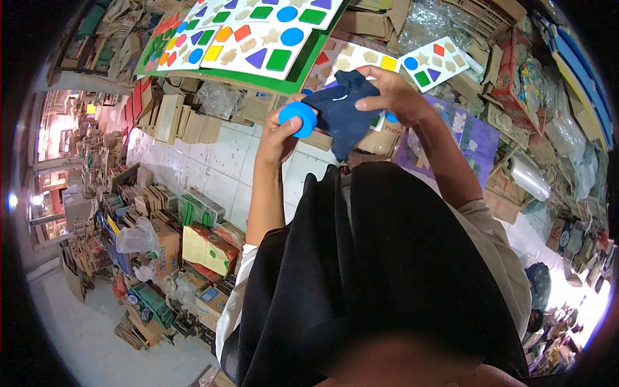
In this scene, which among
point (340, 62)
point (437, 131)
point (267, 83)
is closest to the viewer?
point (437, 131)

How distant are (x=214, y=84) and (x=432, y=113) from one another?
3.998 feet

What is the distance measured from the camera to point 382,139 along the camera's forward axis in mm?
671

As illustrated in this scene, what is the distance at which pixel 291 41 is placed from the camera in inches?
13.92

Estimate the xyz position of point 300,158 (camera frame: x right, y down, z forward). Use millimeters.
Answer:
(-137, -284, 1488)

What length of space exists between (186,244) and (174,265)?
27.6 centimetres

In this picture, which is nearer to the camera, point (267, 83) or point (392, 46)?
point (267, 83)

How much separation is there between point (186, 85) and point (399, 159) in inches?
57.96

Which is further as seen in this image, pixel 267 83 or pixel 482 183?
pixel 482 183

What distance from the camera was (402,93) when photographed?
0.238 metres

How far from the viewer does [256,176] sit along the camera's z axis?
1.097ft

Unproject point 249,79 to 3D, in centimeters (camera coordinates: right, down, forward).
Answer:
(-19.1, -32.2, 45.7)

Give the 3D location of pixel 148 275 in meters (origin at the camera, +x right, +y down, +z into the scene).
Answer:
(-1.332, 0.626, 1.030)

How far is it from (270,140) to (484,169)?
1165mm

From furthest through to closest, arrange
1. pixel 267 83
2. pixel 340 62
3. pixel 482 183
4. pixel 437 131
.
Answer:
pixel 482 183
pixel 340 62
pixel 267 83
pixel 437 131

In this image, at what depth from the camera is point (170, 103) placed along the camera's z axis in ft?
3.632

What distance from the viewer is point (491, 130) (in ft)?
2.396

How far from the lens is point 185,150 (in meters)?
1.762

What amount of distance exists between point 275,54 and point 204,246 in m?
1.568

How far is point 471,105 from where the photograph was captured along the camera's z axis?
29.84 inches

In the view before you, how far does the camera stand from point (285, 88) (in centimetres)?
44.6

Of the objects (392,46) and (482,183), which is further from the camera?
(482,183)

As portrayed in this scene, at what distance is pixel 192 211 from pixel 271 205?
155.3 cm
